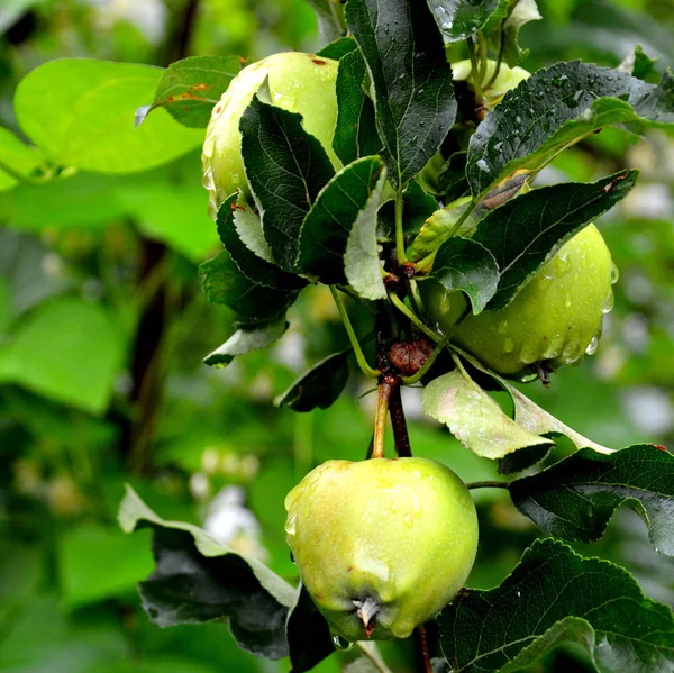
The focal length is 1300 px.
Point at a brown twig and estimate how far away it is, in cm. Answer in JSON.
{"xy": [399, 424], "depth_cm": 37.9}
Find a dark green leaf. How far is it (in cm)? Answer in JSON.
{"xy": [209, 583], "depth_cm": 44.5}
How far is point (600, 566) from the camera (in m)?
0.349
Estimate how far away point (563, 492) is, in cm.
37.4
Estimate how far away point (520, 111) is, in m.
0.359
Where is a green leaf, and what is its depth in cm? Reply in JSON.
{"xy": [99, 117], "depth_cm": 51.3}
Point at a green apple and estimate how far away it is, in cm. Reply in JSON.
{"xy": [536, 310], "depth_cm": 37.2}
